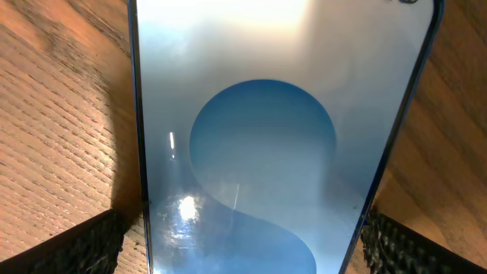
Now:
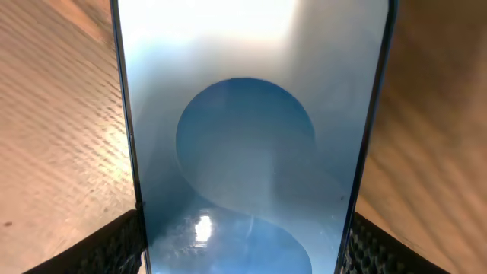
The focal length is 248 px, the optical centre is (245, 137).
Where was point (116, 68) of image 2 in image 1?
[65, 84]
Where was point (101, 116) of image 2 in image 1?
[52, 145]
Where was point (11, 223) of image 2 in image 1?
out of view
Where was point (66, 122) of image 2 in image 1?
[6, 153]
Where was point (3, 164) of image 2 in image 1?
out of view
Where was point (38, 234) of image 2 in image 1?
out of view
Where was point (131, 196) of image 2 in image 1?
hidden
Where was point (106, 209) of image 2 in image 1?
hidden
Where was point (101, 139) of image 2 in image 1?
[56, 175]
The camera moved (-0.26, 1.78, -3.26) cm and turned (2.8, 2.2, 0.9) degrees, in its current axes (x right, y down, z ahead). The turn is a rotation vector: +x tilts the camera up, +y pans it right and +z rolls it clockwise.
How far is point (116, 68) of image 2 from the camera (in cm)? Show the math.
Match in image 1: (65, 84)
Lens distortion: small
Corrected for the turn = (65, 84) rotated by (-2.8, -2.2, -0.9) degrees = (51, 98)
Parallax in x = 51 − 116 = -65 px
Pixels from centre = 51 − 245 = -194 px
Depth = (focal length × move right − pixels from centre × move ahead) ÷ parallax = (248 × (-0.26) − (-194) × (-3.26)) ÷ (-65) = (-64.48 − 632.44) ÷ (-65) = -696.92 ÷ (-65) = 10.7 cm
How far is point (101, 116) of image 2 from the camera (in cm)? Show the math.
Match in image 1: (52, 145)
Lens distortion: small
Corrected for the turn = (52, 145) rotated by (-2.8, -2.2, -0.9) degrees = (36, 161)
Parallax in x = 36 − 101 = -65 px
Pixels from centre = 36 − 245 = -209 px
Depth = (focal length × move right − pixels from centre × move ahead) ÷ parallax = (248 × (-0.26) − (-209) × (-3.26)) ÷ (-65) = (-64.48 − 681.34) ÷ (-65) = -745.82 ÷ (-65) = 11.5 cm
